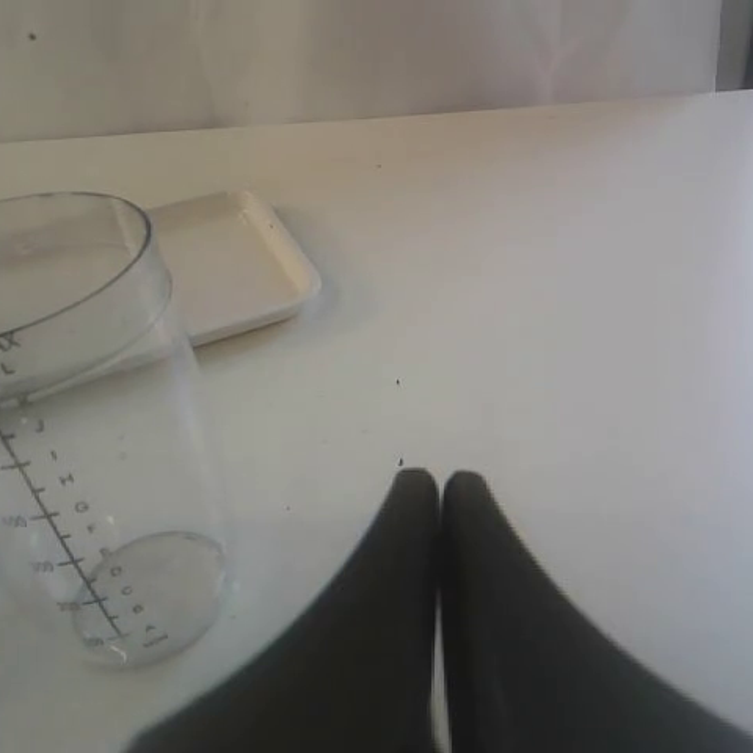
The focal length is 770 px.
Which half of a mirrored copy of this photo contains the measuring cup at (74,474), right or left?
Right

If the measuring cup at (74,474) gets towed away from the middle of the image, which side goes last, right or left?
Right

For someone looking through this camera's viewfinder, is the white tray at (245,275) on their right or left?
Left

